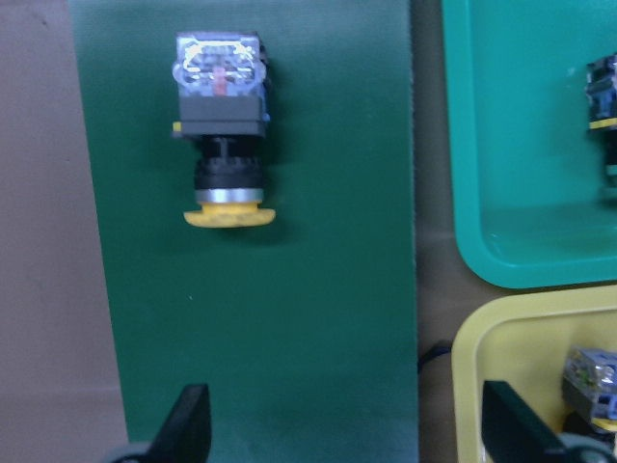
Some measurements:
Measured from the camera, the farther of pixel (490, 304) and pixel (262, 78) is pixel (490, 304).
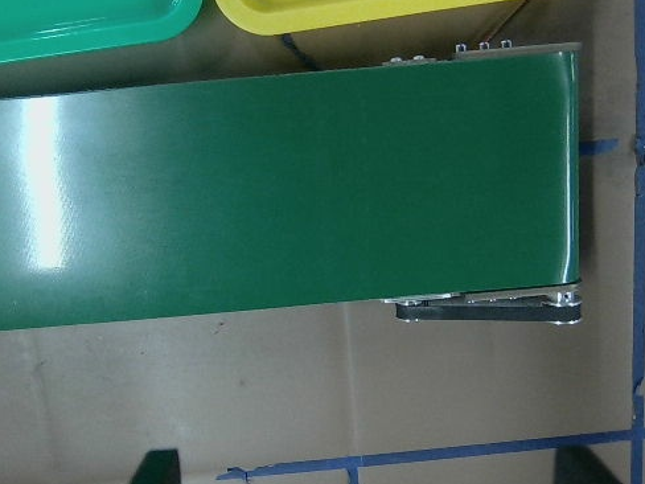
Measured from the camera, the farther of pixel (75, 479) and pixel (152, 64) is pixel (75, 479).
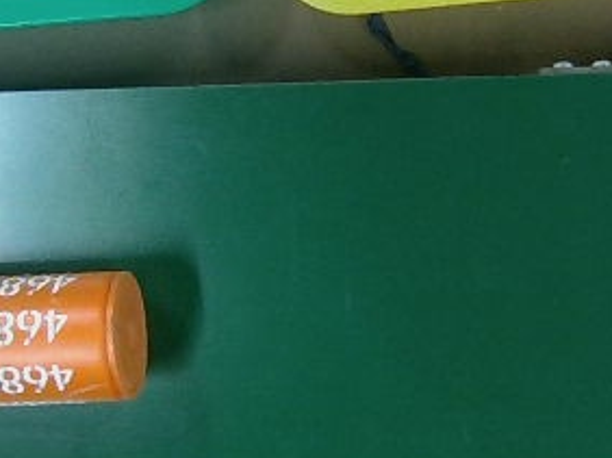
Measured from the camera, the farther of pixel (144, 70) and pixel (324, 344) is pixel (144, 70).
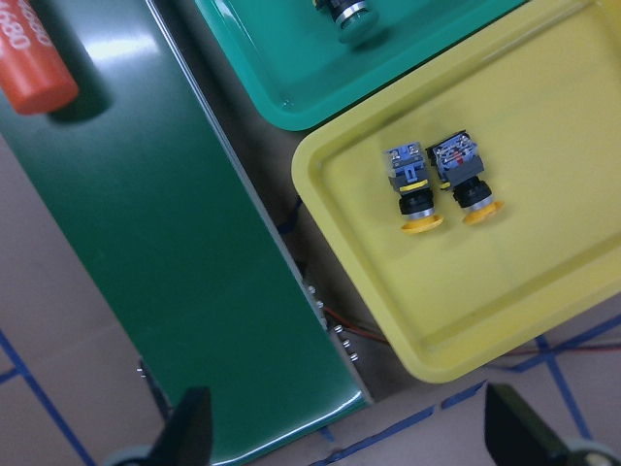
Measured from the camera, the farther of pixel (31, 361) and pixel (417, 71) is pixel (31, 361).
